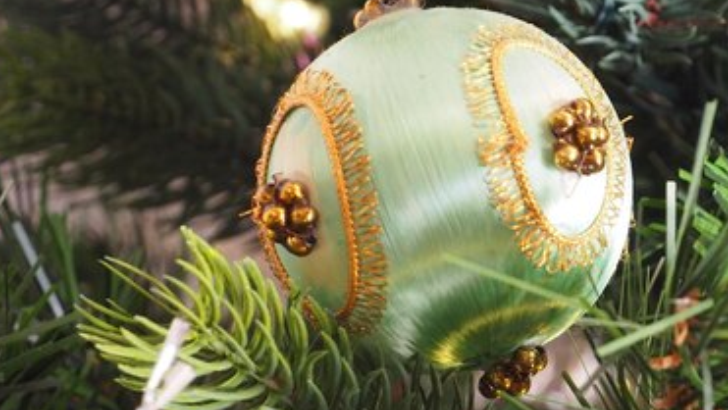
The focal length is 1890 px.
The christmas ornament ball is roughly 7.0 cm across.
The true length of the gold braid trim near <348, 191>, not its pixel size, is 5.0 cm.
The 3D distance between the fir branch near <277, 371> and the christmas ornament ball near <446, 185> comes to 4.8 cm.
